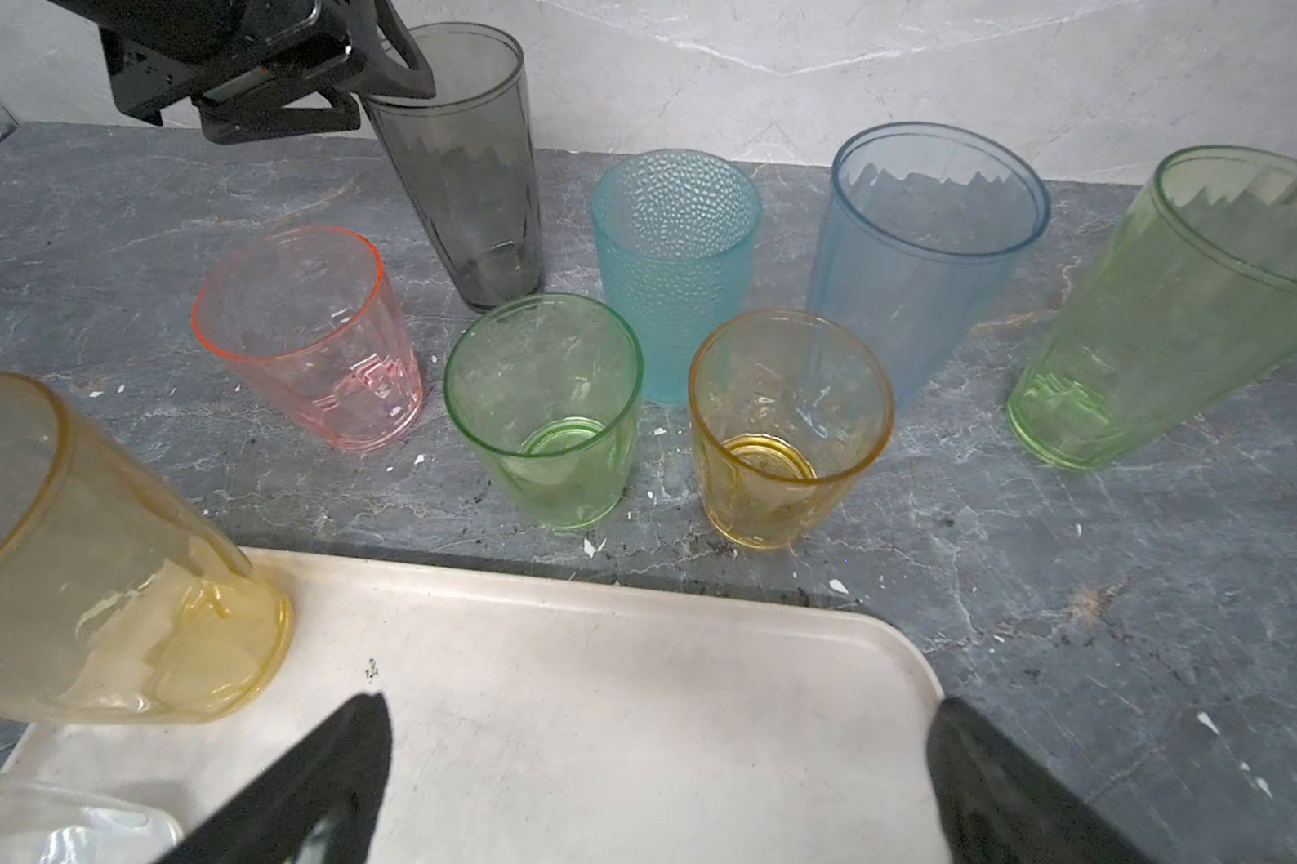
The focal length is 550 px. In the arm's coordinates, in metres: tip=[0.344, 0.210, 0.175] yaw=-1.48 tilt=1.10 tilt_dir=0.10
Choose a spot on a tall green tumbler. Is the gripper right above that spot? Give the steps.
Tall green tumbler: pixel (1233, 271)
Spot straight below the gripper: (667, 793)
Error right in the picture ≈ 0.203 m
Error up in the picture ≈ 0.141 m
Picture right, in the arm's axes = (cos(yaw), sin(yaw)) = (cos(-1.48), sin(-1.48)) = (0.091, -0.996)
Picture up, in the arm's axes = (-sin(yaw), cos(yaw)) = (0.996, 0.091)
Move = error right × picture right + error up × picture up = 0.203 × (0.091, -0.996) + 0.141 × (0.996, 0.091) = (0.159, -0.189) m
Target = tip + move = (0.344, 0.210) + (0.159, -0.189) = (0.503, 0.021) m
Distance to move = √(0.159² + (-0.189)²) = 0.247 m
Lined up (within 0.02 m)? 0.247 ≥ 0.02, so no
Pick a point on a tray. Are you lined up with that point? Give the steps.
Tray: pixel (635, 741)
Spot straight below the gripper: (667, 793)
Error right in the picture ≈ -0.013 m
Error up in the picture ≈ 0.017 m
Picture right, in the arm's axes = (cos(yaw), sin(yaw)) = (cos(-1.48), sin(-1.48)) = (0.091, -0.996)
Picture up, in the arm's axes = (-sin(yaw), cos(yaw)) = (0.996, 0.091)
Move = error right × picture right + error up × picture up = -0.013 × (0.091, -0.996) + 0.017 × (0.996, 0.091) = (0.016, 0.014) m
Target = tip + move = (0.344, 0.210) + (0.016, 0.014) = (0.360, 0.224) m
Distance to move = √(0.016² + 0.014²) = 0.021 m
Lined up (within 0.02 m)? 0.021 ≥ 0.02, so no
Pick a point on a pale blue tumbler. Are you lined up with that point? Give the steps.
Pale blue tumbler: pixel (678, 210)
Spot straight below the gripper: (667, 793)
Error right in the picture ≈ 0.004 m
Error up in the picture ≈ 0.230 m
Picture right, in the arm's axes = (cos(yaw), sin(yaw)) = (cos(-1.48), sin(-1.48)) = (0.091, -0.996)
Picture up, in the arm's axes = (-sin(yaw), cos(yaw)) = (0.996, 0.091)
Move = error right × picture right + error up × picture up = 0.004 × (0.091, -0.996) + 0.230 × (0.996, 0.091) = (0.229, 0.017) m
Target = tip + move = (0.344, 0.210) + (0.229, 0.017) = (0.573, 0.227) m
Distance to move = √(0.229² + 0.017²) = 0.230 m
Lined up (within 0.02 m)? 0.230 ≥ 0.02, so no
